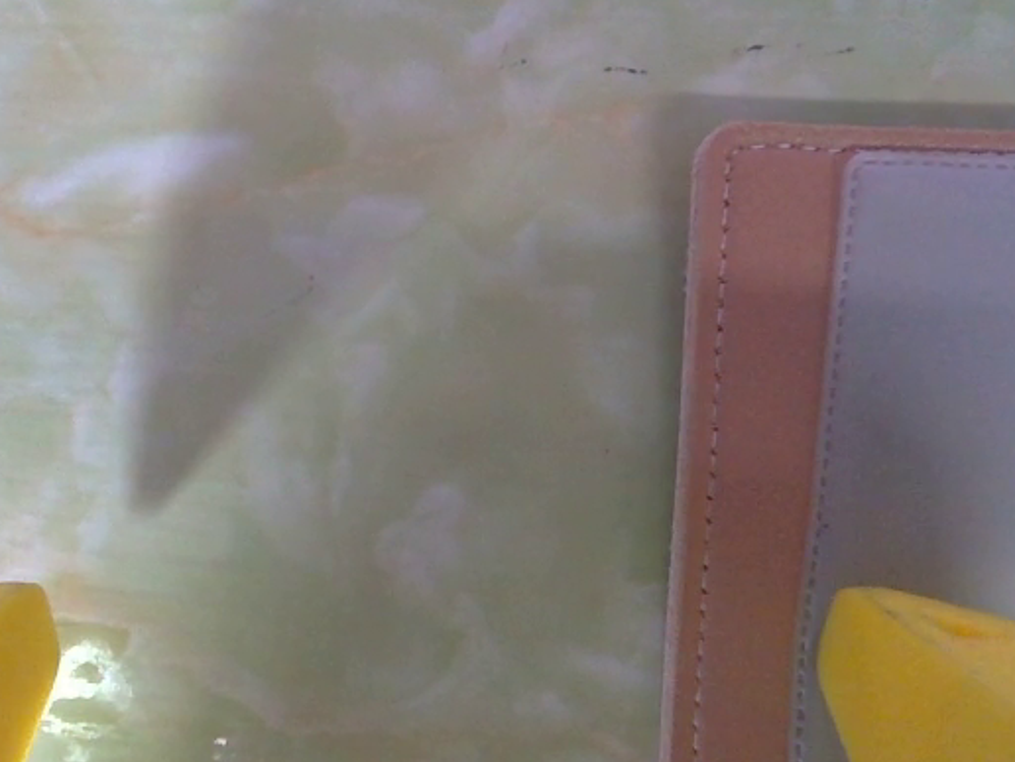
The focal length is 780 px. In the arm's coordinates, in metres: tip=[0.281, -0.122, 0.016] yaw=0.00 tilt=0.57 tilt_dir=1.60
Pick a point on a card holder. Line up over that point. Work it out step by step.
Card holder: pixel (870, 400)
Going straight down, the gripper lands at: (436, 568)
Gap right in the picture ≈ 0.055 m
Gap up in the picture ≈ 0.022 m
Picture right, in the arm's axes = (cos(yaw), sin(yaw)) = (cos(0.00), sin(0.00)) = (1.000, 0.000)
Picture up, in the arm's axes = (-sin(yaw), cos(yaw)) = (0.000, 1.000)
Move = gap right × picture right + gap up × picture up = 0.055 × (1.000, 0.000) + 0.022 × (0.000, 1.000) = (0.055, 0.022) m
Goal = tip + move = (0.281, -0.122) + (0.055, 0.022) = (0.336, -0.100) m
Length of the move = √(0.055² + 0.022²) = 0.059 m
Lined up before moving (within 0.02 m)? 0.059 ≥ 0.02, so no
